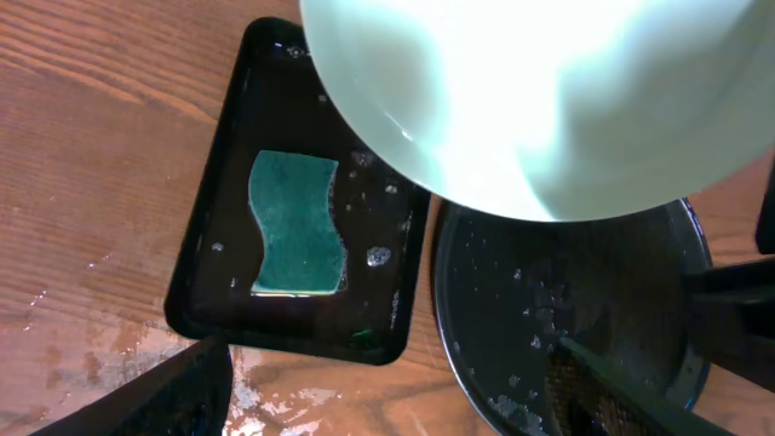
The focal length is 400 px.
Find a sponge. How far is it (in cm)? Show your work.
Pixel: (293, 221)
Edges: (294, 154), (300, 295)
Span in the image = √((300 - 294)² + (295 - 154)²) = 141 px
True span ≈ 11.6 cm
Distance from the camera = focal length · true span / span in the image = 400 · 11.6 / 141 = 32.9 cm
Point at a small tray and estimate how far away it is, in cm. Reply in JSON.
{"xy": [365, 316], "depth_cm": 35.1}
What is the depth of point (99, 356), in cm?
29.3
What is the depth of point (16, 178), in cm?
29.5
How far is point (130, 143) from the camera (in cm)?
32.2
